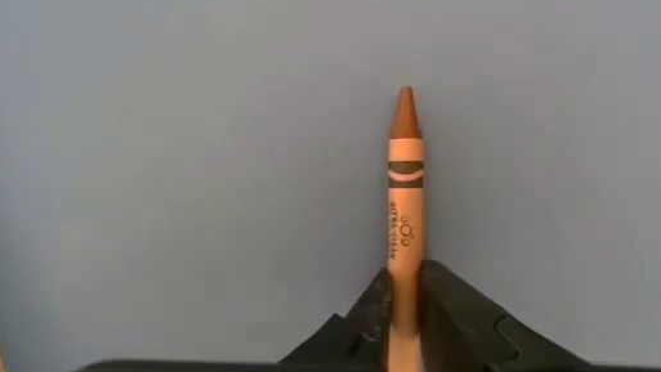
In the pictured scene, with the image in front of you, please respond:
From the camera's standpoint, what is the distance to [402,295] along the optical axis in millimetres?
92

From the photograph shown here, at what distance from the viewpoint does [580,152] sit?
96mm

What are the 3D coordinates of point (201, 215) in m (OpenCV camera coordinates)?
(-0.031, 0.007, 0.103)

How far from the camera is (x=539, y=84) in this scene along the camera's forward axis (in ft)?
0.316

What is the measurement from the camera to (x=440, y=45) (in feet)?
0.321

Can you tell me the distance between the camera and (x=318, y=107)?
100 mm

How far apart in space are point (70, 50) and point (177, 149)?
34 millimetres

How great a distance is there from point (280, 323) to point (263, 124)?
49 millimetres

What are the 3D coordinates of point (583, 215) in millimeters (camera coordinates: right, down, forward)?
(61, 7, 97)

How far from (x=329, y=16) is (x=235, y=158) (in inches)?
1.58

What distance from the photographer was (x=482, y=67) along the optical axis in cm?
9.7

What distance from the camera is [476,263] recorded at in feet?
0.321

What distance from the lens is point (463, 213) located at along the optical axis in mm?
99

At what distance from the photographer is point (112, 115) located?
103 millimetres

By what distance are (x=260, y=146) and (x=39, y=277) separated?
0.213ft

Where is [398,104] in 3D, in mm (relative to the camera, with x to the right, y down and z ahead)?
(16, -19, 98)

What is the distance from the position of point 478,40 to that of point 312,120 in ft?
0.141

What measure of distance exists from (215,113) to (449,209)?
60 mm
